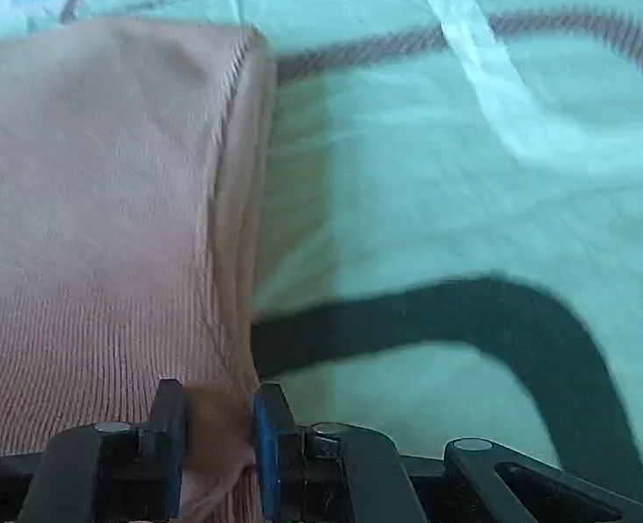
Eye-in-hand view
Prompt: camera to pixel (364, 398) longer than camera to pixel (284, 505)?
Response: Yes

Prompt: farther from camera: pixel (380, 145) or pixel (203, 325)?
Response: pixel (380, 145)

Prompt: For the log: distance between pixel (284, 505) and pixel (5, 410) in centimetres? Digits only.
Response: 8.3

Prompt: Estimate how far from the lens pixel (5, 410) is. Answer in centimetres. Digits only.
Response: 14.3

